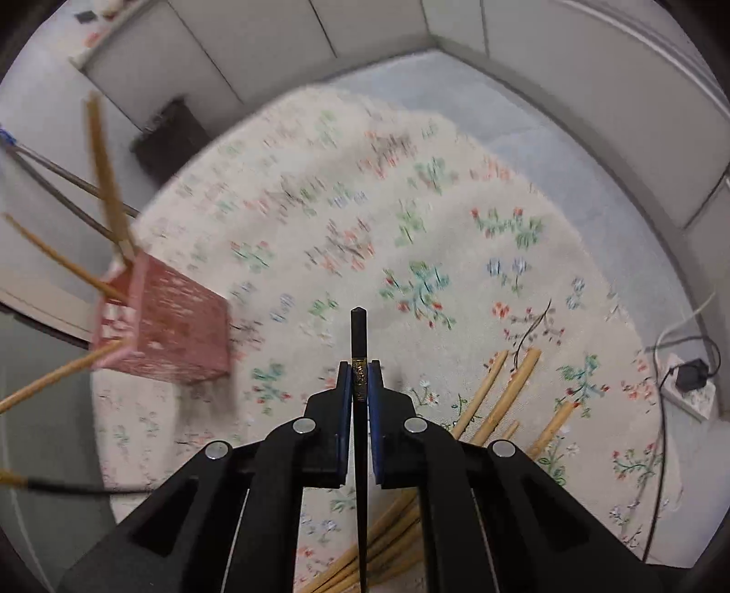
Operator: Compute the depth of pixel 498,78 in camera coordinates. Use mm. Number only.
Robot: 637
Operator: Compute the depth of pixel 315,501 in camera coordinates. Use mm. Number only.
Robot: 152
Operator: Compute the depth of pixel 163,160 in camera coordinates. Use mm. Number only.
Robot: 706
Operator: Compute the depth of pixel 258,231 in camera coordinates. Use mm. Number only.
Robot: 254
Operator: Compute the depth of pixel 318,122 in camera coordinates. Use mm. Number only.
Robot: 291
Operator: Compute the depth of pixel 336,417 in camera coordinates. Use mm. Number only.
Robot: 79
